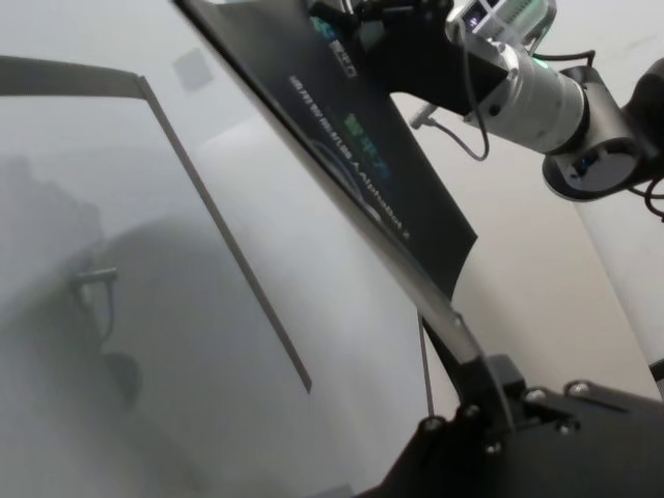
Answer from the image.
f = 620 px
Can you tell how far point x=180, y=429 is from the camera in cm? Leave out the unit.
22.7
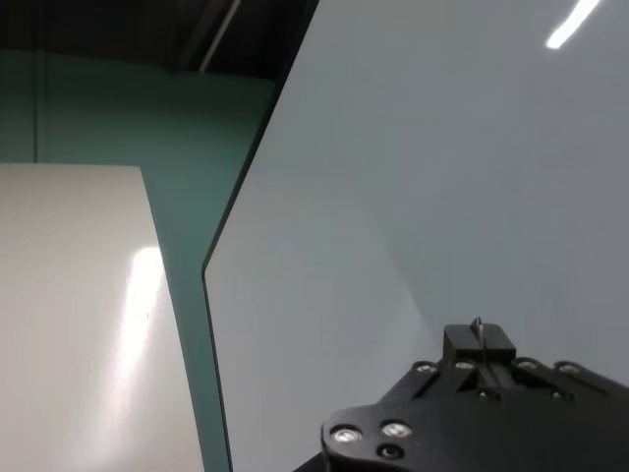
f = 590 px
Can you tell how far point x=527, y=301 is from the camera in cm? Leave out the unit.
32.4
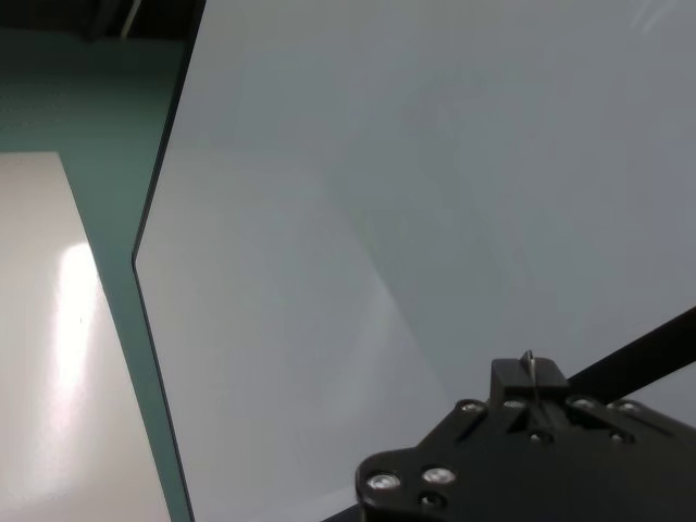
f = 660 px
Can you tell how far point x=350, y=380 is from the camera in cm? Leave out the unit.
42.9
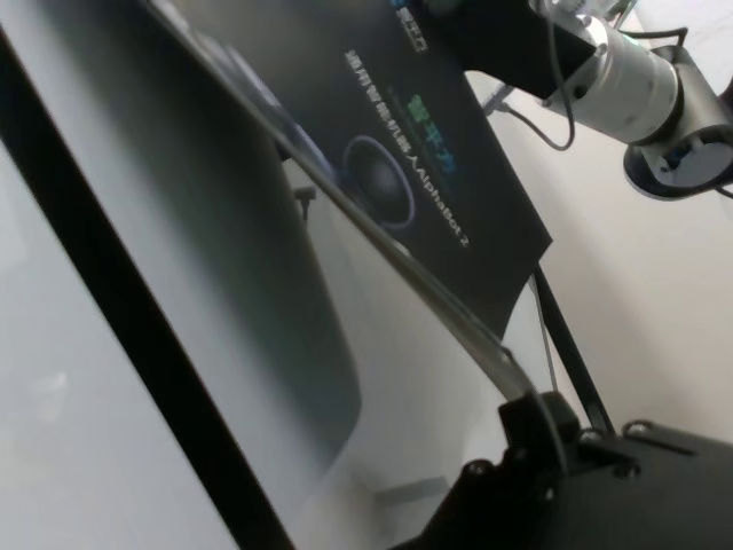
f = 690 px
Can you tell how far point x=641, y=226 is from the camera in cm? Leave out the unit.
133.9
